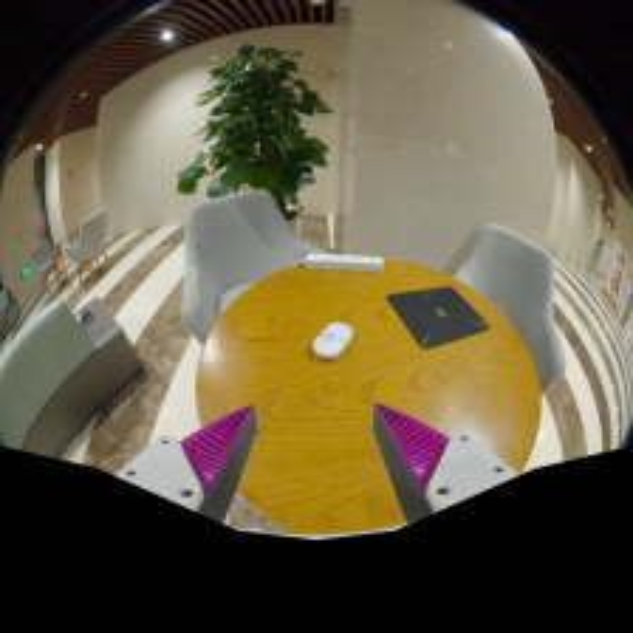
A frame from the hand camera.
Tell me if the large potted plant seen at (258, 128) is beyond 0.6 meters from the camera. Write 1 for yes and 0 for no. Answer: 1
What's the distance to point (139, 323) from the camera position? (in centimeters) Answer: 169.4 centimeters or so.
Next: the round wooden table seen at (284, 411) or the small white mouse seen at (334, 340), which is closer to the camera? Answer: Pretty sure it's the round wooden table.
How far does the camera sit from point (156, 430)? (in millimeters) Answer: The camera is 1042 millimeters from point (156, 430).
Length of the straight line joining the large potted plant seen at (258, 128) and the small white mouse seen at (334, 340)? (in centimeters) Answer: The distance is about 141.6 centimeters.
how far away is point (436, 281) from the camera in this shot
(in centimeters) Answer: 71.3 centimeters from the camera.
